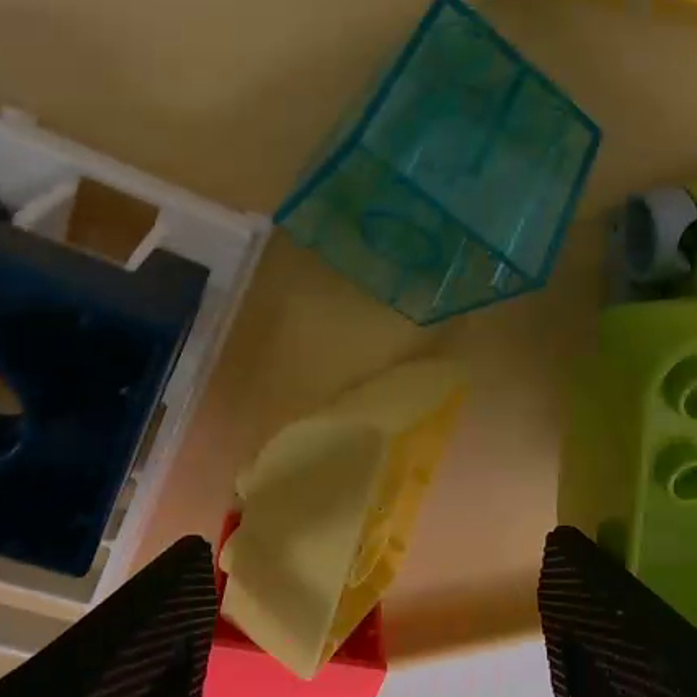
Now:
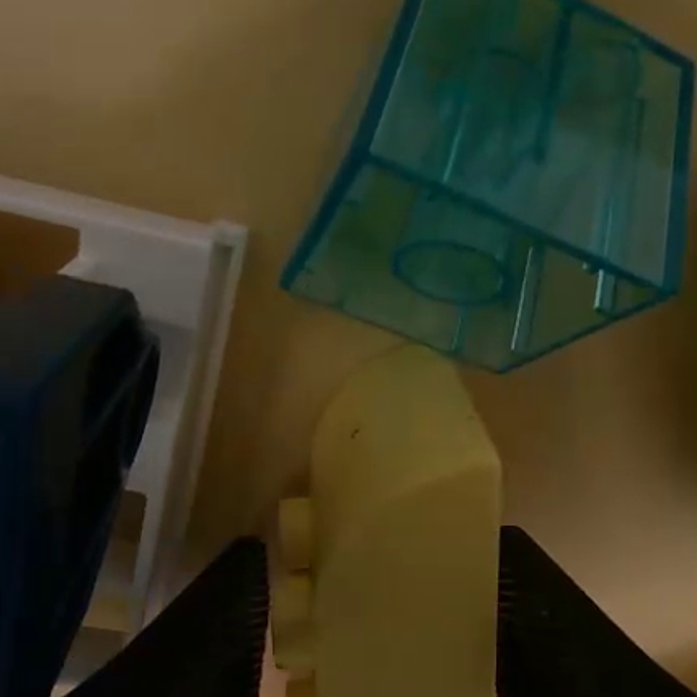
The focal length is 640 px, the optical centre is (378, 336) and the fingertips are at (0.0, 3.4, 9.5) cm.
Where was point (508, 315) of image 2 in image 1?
[434, 284]
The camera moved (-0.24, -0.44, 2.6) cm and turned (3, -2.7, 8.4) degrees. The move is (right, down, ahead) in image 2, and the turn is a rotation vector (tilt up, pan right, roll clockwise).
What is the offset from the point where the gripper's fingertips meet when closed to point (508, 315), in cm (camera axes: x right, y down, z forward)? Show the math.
Same point in image 1: (434, 284)
Lens distortion: small
With the camera's turn undone = (434, 284) rotated by (-3, 2.7, -8.4) degrees = (458, 307)
Disparity in x = 458 - 508 = -50 px
Pixels from centre = 458 - 378 = 80 px
Depth = (focal length × move right - pixels from centre × move ahead) / disparity = (640 × (-0.24) - 80 × 2.6) / (-50) = (-153.6 - 208) / (-50) = -361.6 / (-50) = 7.2 cm
Right of the camera = (x - centre x) × depth / focal length = (508 - 378) × 7.2 / 640 = 1.5 cm
Down from the camera = (y - centre y) × depth / focal length = (315 - 336) × 7.2 / 640 = -0.2 cm
From the fingertips = (right, down, depth) - fingertips = (1.5, -0.2, 7.2) - (0.0, 3.4, 9.5) = (1.5, -3.6, -2.3) cm
Between the fingers? no
